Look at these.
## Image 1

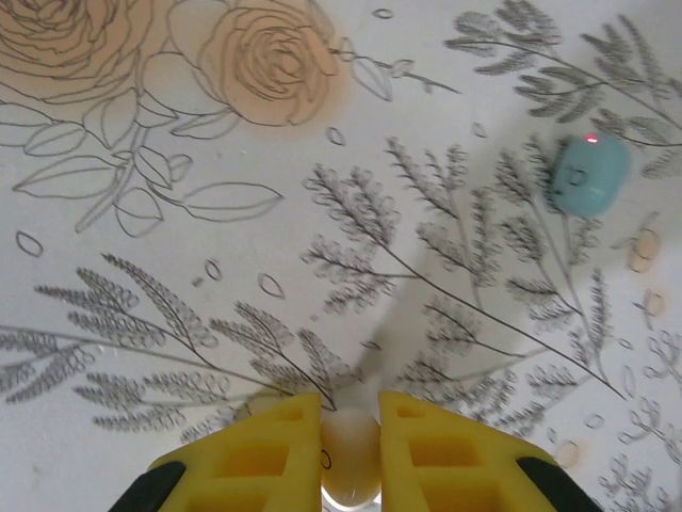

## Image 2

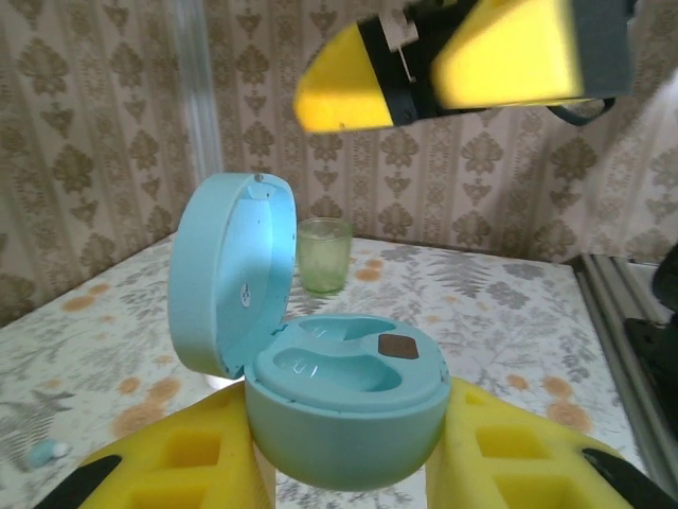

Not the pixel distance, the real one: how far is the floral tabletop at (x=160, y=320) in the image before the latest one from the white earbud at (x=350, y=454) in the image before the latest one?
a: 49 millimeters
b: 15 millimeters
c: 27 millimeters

a: 49 millimeters

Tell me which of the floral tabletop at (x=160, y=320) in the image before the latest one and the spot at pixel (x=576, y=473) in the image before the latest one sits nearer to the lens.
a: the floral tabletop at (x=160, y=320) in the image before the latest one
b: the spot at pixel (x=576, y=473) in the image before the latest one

a: the floral tabletop at (x=160, y=320) in the image before the latest one

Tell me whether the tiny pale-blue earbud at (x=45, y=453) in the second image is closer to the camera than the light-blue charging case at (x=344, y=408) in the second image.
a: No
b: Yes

a: No

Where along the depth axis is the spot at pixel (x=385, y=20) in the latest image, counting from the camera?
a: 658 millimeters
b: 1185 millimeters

a: 658 millimeters

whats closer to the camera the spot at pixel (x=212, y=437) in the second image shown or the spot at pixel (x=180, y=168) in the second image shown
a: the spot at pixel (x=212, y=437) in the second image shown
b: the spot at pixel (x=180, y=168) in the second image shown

a: the spot at pixel (x=212, y=437) in the second image shown

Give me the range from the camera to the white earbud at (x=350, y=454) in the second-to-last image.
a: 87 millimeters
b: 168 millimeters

a: 87 millimeters

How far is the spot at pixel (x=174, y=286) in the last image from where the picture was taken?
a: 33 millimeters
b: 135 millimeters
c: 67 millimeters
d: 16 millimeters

c: 67 millimeters

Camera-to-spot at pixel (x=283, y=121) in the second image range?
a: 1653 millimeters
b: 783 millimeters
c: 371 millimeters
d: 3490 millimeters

b: 783 millimeters

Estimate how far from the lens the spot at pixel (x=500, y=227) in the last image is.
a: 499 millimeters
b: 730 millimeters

b: 730 millimeters

